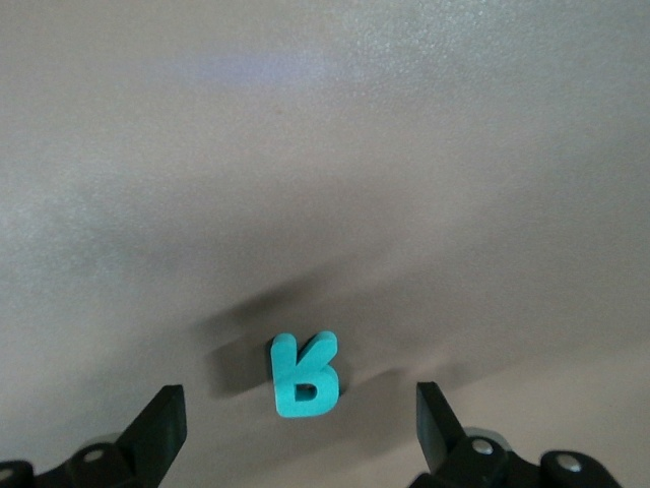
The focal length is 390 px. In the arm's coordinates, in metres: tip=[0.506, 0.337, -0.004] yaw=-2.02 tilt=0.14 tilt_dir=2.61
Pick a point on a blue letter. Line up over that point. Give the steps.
Blue letter: pixel (306, 381)
Spot straight below the gripper: (301, 388)
Error right in the picture: about 0.004 m
Error up in the picture: about 0.008 m
Picture right, in the arm's axes = (cos(yaw), sin(yaw)) = (cos(-2.02), sin(-2.02)) = (-0.434, -0.901)
Picture up, in the arm's axes = (-sin(yaw), cos(yaw)) = (0.901, -0.434)
Move = error right * picture right + error up * picture up = 0.004 * (-0.434, -0.901) + 0.008 * (0.901, -0.434) = (0.005, -0.007) m
Goal = tip + move = (0.506, 0.337) + (0.005, -0.007) = (0.511, 0.330) m
Length of the move = sqrt(0.005^2 + (-0.007)^2) = 0.009 m
Lined up already (within 0.02 m)? 0.009 < 0.02, so yes
